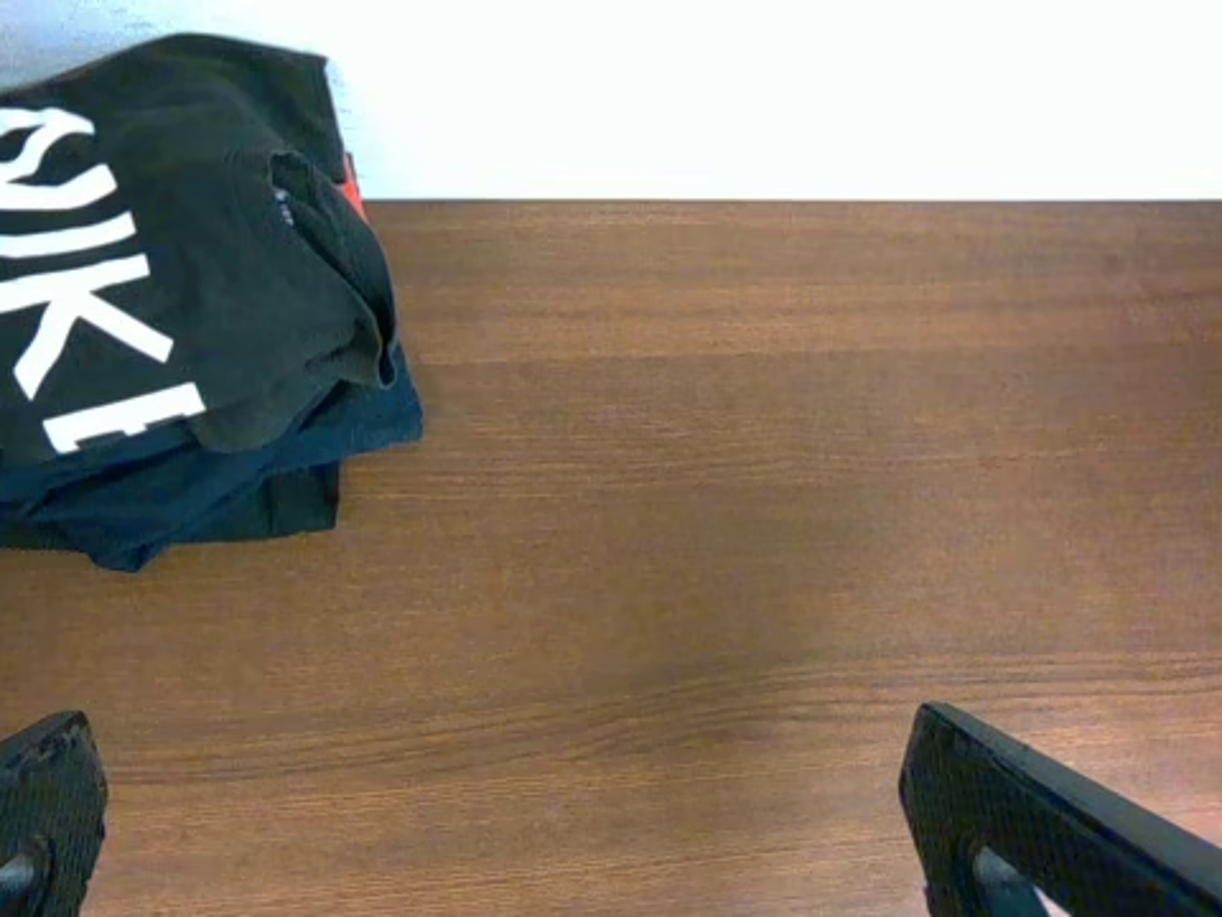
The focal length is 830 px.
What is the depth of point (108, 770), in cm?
46.4
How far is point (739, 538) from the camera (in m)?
0.565
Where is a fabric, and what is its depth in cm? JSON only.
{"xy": [108, 199], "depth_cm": 43.8}
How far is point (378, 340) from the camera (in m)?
0.462
